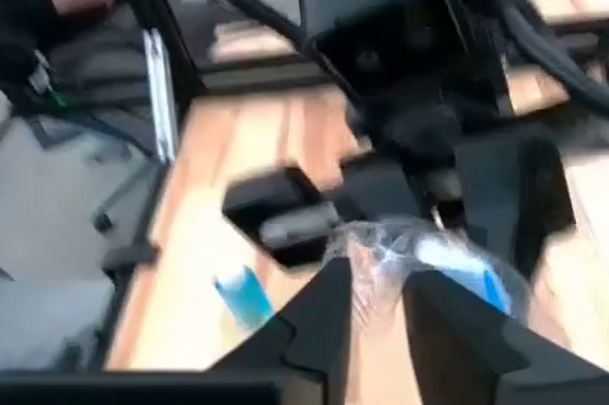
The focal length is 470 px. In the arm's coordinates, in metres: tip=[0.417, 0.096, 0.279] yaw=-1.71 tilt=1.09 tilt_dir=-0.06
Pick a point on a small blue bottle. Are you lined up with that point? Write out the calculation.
Small blue bottle: at (239, 287)
Spot straight below the gripper: below the picture
Gap right in the picture ≈ -0.122 m
Gap up in the picture ≈ 0.136 m
Picture right, in the arm's axes = (cos(yaw), sin(yaw)) = (cos(-1.71), sin(-1.71)) = (-0.139, -0.990)
Picture up, in the arm's axes = (-sin(yaw), cos(yaw)) = (0.990, -0.139)
Move = gap right * picture right + gap up * picture up = -0.122 * (-0.139, -0.990) + 0.136 * (0.990, -0.139) = (0.152, 0.102) m
Target = tip + move = (0.417, 0.096) + (0.152, 0.102) = (0.569, 0.198) m
Distance to move = sqrt(0.152^2 + 0.102^2) = 0.183 m
Lined up (within 0.02 m)? 0.183 >= 0.02, so no
